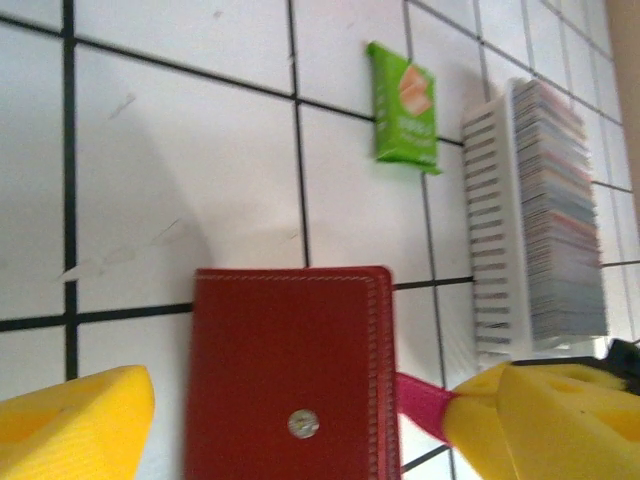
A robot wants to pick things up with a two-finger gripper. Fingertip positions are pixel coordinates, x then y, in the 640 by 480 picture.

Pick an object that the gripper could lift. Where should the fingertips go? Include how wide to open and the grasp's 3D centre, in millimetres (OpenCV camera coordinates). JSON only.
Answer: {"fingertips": [[357, 143], [442, 179]], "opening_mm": 79, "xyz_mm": [53, -49, 243]}

